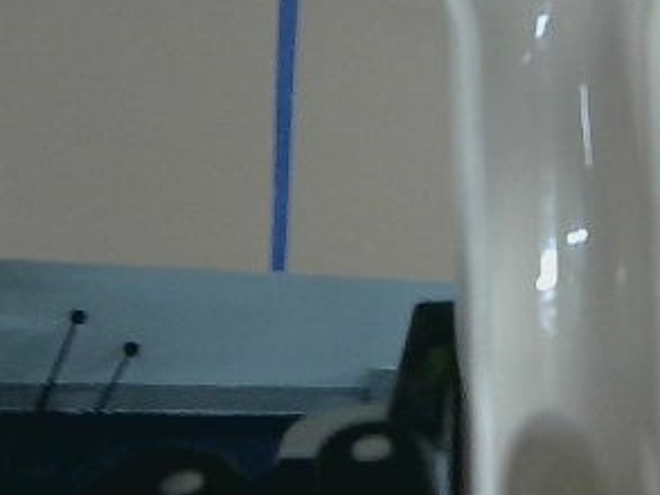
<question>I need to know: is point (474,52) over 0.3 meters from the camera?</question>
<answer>no</answer>
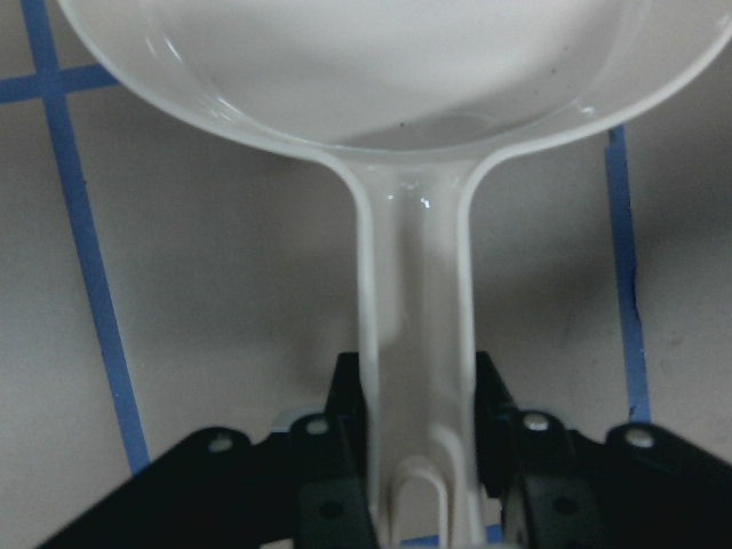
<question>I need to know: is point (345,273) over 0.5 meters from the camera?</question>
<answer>no</answer>
